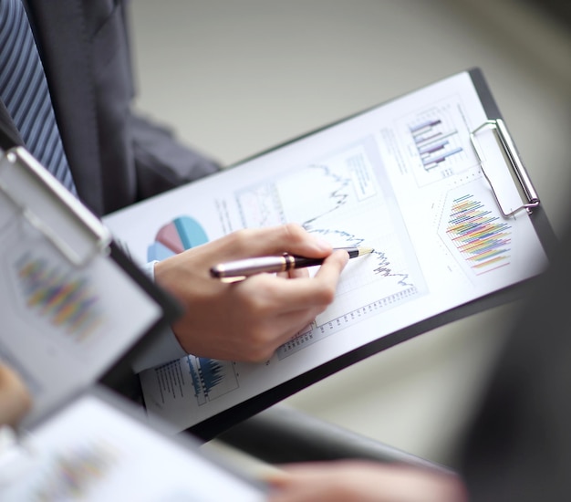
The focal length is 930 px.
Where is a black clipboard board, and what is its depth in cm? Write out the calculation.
Position in the image: (430, 322)
Edges: (200, 437), (523, 166)
Apparent size = √((523 - 200)² + (437 - 166)²) = 422 px
Real size ≈ 31.0 cm
Depth = focal length · real size / apparent size = 930 · 31.0 / 422 = 68.3 cm
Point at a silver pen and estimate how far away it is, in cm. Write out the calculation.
Position in the image: (274, 264)
Edges: (212, 273), (372, 249)
Apparent size = √((372 - 212)² + (273 - 249)²) = 162 px
Real size ≈ 11.4 cm
Depth = focal length · real size / apparent size = 930 · 11.4 / 162 = 65.4 cm
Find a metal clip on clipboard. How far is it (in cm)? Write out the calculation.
Position in the image: (513, 163)
Edges: (485, 121), (529, 213)
Apparent size = √((529 - 485)² + (213 - 121)²) = 102 px
Real size ≈ 7.7 cm
Depth = focal length · real size / apparent size = 930 · 7.7 / 102 = 70.2 cm
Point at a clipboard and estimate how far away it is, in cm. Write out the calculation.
Position in the image: (397, 163)
Edges: (141, 375), (513, 149)
Apparent size = √((513 - 141)² + (375 - 149)²) = 435 px
Real size ≈ 33.5 cm
Depth = focal length · real size / apparent size = 930 · 33.5 / 435 = 71.6 cm
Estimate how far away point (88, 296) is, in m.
0.551
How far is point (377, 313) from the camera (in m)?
0.688
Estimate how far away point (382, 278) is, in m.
0.700
